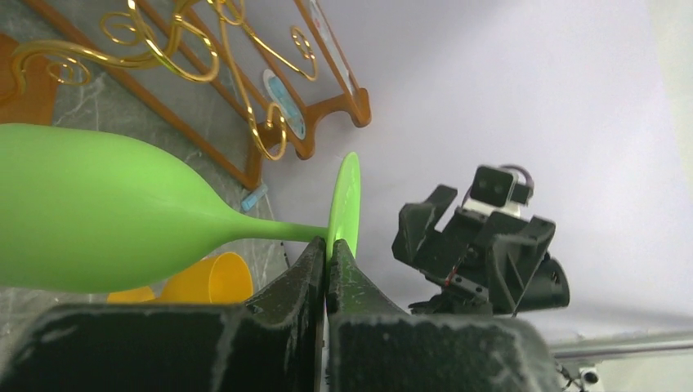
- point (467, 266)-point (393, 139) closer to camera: point (467, 266)
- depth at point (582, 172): 72 centimeters
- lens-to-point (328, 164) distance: 87 centimeters
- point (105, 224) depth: 14 centimeters
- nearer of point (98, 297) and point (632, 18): point (98, 297)
